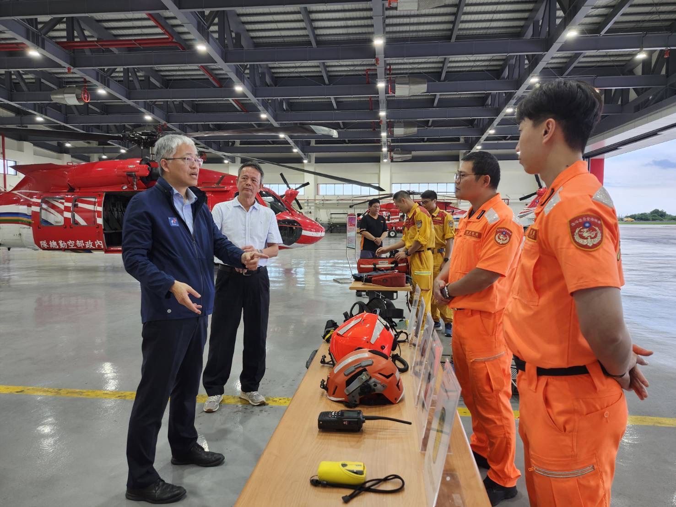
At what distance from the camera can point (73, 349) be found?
4.21 m

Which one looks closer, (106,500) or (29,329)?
(106,500)

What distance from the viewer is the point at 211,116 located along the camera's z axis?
15930 millimetres

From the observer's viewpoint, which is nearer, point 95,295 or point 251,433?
point 251,433

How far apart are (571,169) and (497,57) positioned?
42.9 ft

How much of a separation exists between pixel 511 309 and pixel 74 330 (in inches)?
214

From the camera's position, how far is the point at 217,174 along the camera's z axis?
31.1 feet

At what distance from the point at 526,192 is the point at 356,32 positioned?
20.7 m

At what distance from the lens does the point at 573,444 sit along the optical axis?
3.44 feet

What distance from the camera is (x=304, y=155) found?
2278 cm

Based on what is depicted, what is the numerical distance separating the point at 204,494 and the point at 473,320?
1685 millimetres

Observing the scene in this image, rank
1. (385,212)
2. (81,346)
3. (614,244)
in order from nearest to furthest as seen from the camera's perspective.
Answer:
(614,244) → (81,346) → (385,212)

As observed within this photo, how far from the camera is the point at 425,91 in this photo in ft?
35.6

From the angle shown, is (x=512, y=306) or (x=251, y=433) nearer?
(x=512, y=306)

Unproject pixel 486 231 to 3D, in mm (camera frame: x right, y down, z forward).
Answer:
(775, -116, 1992)

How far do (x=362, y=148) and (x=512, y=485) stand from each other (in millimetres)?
23065

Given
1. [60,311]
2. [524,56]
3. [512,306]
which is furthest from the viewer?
[524,56]

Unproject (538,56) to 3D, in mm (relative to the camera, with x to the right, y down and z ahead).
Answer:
(5178, -5089, 9852)

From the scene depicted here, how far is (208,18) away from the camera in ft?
30.3

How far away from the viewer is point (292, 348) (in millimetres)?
4258

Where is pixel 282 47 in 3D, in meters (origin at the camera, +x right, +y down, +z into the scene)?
(-1.53, -5.70, 10.55)

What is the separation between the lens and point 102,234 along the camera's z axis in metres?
8.40

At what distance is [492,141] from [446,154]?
5734 mm
